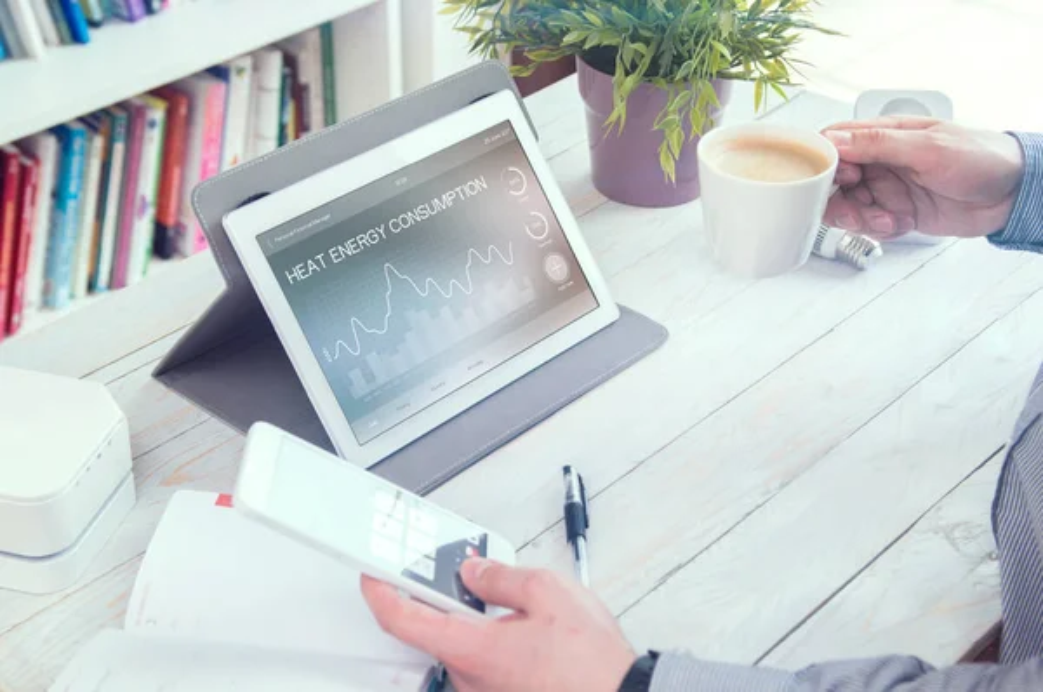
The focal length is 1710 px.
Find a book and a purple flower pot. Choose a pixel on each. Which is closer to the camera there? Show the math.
Book: pixel (129, 193), depth: about 176.9 cm
Purple flower pot: pixel (637, 143), depth: about 130.9 cm
Compare the depths: 130.9 < 176.9
Answer: purple flower pot
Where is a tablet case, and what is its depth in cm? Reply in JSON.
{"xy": [261, 364], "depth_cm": 116.0}
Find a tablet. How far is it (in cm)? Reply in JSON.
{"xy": [423, 277], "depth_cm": 114.0}
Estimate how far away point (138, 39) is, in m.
1.68
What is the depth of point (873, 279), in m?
1.28
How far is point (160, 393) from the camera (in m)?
1.17
